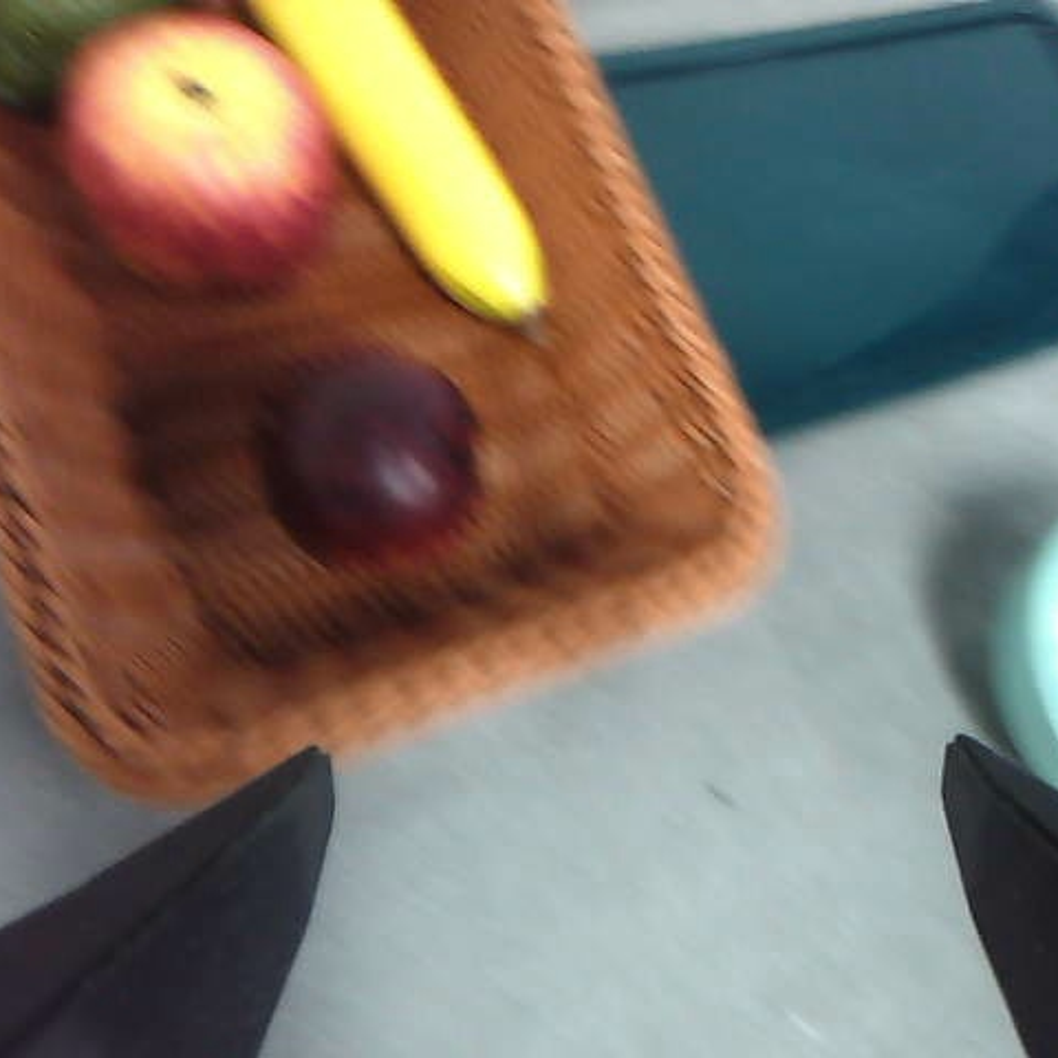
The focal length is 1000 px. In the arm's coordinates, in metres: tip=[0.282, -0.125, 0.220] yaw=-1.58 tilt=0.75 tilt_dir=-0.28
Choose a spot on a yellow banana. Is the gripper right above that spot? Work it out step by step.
Yellow banana: pixel (404, 144)
Where the gripper would land: (493, 852)
Offset right in the image ≈ -0.042 m
Offset up in the image ≈ 0.200 m
Image right, in the arm's axes = (cos(yaw), sin(yaw)) = (cos(-1.58), sin(-1.58)) = (-0.009, -1.000)
Image up, in the arm's axes = (-sin(yaw), cos(yaw)) = (1.000, -0.009)
Move = offset right · image right + offset up · image up = -0.042 · (-0.009, -1.000) + 0.200 · (1.000, -0.009) = (0.200, 0.040) m
Goal = tip + move = (0.282, -0.125) + (0.200, 0.040) = (0.482, -0.085) m
Distance to move = √(0.200² + 0.040²) = 0.204 m
Lined up (within 0.02 m)? 0.204 ≥ 0.02, so no
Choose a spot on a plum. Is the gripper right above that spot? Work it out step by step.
Plum: pixel (378, 457)
Where the gripper would land: (493, 852)
Offset right in the image ≈ -0.041 m
Offset up in the image ≈ 0.093 m
Image right, in the arm's axes = (cos(yaw), sin(yaw)) = (cos(-1.58), sin(-1.58)) = (-0.009, -1.000)
Image up, in the arm's axes = (-sin(yaw), cos(yaw)) = (1.000, -0.009)
Move = offset right · image right + offset up · image up = -0.041 · (-0.009, -1.000) + 0.093 · (1.000, -0.009) = (0.093, 0.040) m
Goal = tip + move = (0.282, -0.125) + (0.093, 0.040) = (0.375, -0.085) m
Distance to move = √(0.093² + 0.040²) = 0.101 m
Lined up (within 0.02 m)? 0.101 ≥ 0.02, so no
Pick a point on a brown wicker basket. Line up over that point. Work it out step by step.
Brown wicker basket: pixel (693, 530)
Where the gripper would land: (493, 852)
Offset right in the image ≈ 0.050 m
Offset up in the image ≈ 0.088 m
Image right, in the arm's axes = (cos(yaw), sin(yaw)) = (cos(-1.58), sin(-1.58)) = (-0.009, -1.000)
Image up, in the arm's axes = (-sin(yaw), cos(yaw)) = (1.000, -0.009)
Move = offset right · image right + offset up · image up = 0.050 · (-0.009, -1.000) + 0.088 · (1.000, -0.009) = (0.088, -0.051) m
Goal = tip + move = (0.282, -0.125) + (0.088, -0.051) = (0.370, -0.176) m
Distance to move = √(0.088² + (-0.051)²) = 0.102 m
Lined up before moving (within 0.02 m)? 0.102 ≥ 0.02, so no
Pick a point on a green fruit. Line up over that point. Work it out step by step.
Green fruit: pixel (34, 34)
Where the gripper would land: (493, 852)
Offset right in the image ≈ -0.142 m
Offset up in the image ≈ 0.210 m
Image right, in the arm's axes = (cos(yaw), sin(yaw)) = (cos(-1.58), sin(-1.58)) = (-0.009, -1.000)
Image up, in the arm's axes = (-sin(yaw), cos(yaw)) = (1.000, -0.009)
Move = offset right · image right + offset up · image up = -0.142 · (-0.009, -1.000) + 0.210 · (1.000, -0.009) = (0.211, 0.140) m
Goal = tip + move = (0.282, -0.125) + (0.211, 0.140) = (0.493, 0.015) m
Distance to move = √(0.211² + 0.140²) = 0.253 m
Lined up before moving (within 0.02 m)? 0.253 ≥ 0.02, so no
